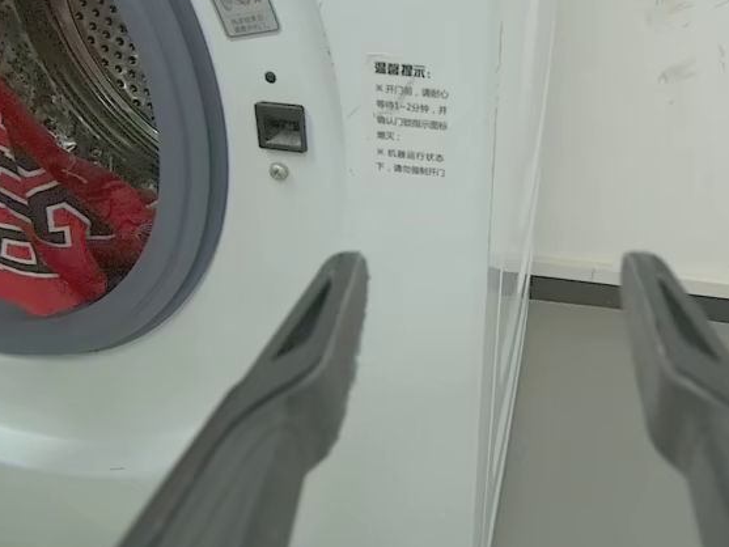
Nearer to camera: point <622, 179>, or point <461, 280>? Answer in a sentence. That's point <461, 280>.
What's the range from the camera to point <321, 377> in cm? Tell me briefly. Maybe 8.9 centimeters.
How far from the camera would you say point <0, 138> is in cm? Tell me briefly. About 32.8 centimeters from the camera.
how far point <321, 377> from point <0, 138>
Answer in cm. Tell me briefly. 29.9 centimeters
Can you see whether point <347, 30> or point <347, 275> is farther from the camera? Answer in a sentence. Point <347, 30> lies farther out.
Let me know whether point <51, 456> is farther from the camera than 30 centimeters. Return a boolean. true
